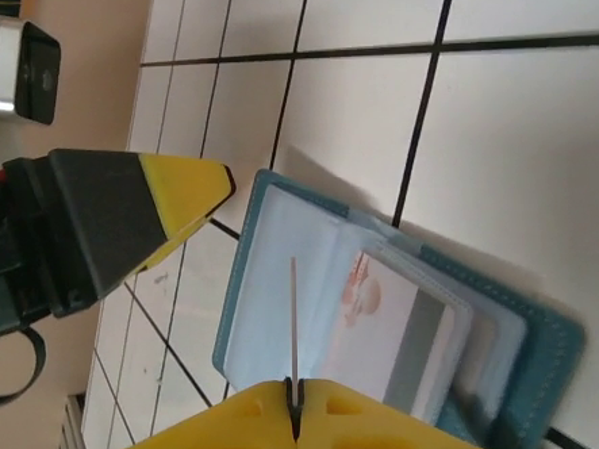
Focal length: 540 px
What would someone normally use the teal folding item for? It is normally used for carrying and protecting cards.
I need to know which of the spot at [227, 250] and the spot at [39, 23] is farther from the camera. spot at [39, 23]
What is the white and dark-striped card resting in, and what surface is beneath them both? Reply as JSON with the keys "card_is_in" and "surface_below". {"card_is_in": "an open teal card holder", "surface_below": "white tiles with dark grout lines"}
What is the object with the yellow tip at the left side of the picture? It looks like part of another robot gripper or hand-held tool, with a black body and a yellow tip.
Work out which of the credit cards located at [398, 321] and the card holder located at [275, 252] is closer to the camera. credit cards
